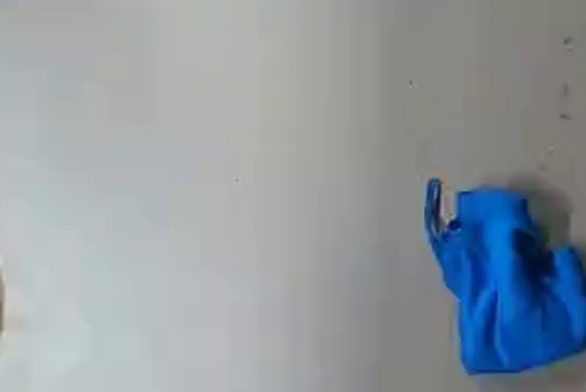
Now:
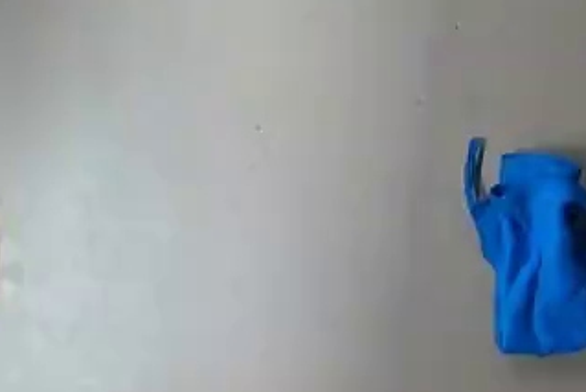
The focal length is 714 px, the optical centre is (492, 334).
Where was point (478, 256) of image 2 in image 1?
[441, 285]
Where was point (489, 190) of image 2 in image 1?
[447, 225]
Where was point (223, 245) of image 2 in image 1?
[207, 288]
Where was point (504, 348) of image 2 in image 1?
[469, 367]
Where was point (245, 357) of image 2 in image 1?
[231, 391]
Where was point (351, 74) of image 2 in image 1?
[318, 128]
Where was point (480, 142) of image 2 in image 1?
[437, 183]
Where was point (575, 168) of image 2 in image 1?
[523, 200]
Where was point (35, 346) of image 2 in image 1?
[37, 390]
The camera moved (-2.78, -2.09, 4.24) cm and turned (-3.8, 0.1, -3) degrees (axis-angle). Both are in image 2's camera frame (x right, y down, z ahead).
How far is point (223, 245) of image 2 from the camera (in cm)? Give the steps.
In image 1: (207, 288)
Lens distortion: small
Corrected for the turn = (207, 288) rotated by (3.8, -0.1, 3) degrees = (208, 225)
Shift in y = 225 - 245 = -20 px
Pixels from centre = 225 - 334 = -109 px
Depth = (focal length · move down - pixels from centre · move ahead) / shift = (714 · (-2.09) - (-109) · 4.24) / (-20) = (-1492.26 - (-462.16)) / (-20) = -1030.1 / (-20) = 51.5 cm
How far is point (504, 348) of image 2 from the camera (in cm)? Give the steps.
In image 1: (469, 367)
Lens distortion: small
Corrected for the turn = (469, 367) rotated by (3.8, -0.1, 3) degrees = (467, 318)
Shift in x = 467 - 504 = -37 px
Pixels from centre = 467 - 492 = -25 px
Depth = (focal length · move right - pixels from centre · move ahead) / shift = (714 · (-2.78) - (-25) · 4.24) / (-37) = (-1984.92 - (-106)) / (-37) = -1878.92 / (-37) = 50.8 cm
